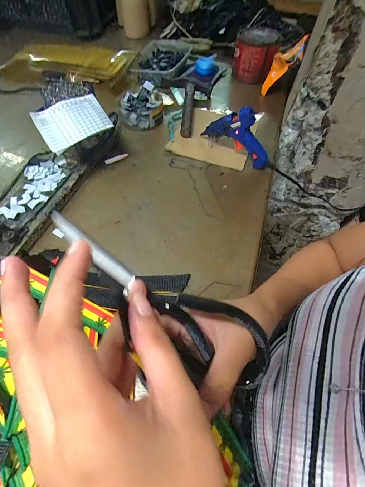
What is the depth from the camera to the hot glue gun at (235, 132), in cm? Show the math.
Edges: (207, 125), (268, 163)
Real size parallel to the image plane ~ 13.1 cm
Size in pixels = sqrt((268 - 207)**2 + (163 - 125)**2) = 72 px
Focal length ~ 250 px
Distance from the camera = focal length * real size / size in pixels = 250 * 13.1 / 72 = 45.5 cm
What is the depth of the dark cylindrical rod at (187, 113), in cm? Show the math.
Edges: (191, 82), (185, 138)
Real size parallel to the image plane ~ 12.2 cm
Size in pixels = sqrt((191 - 185)**2 + (138 - 82)**2) = 56 px
Distance from the camera = focal length * real size / size in pixels = 250 * 12.2 / 56 = 54.5 cm
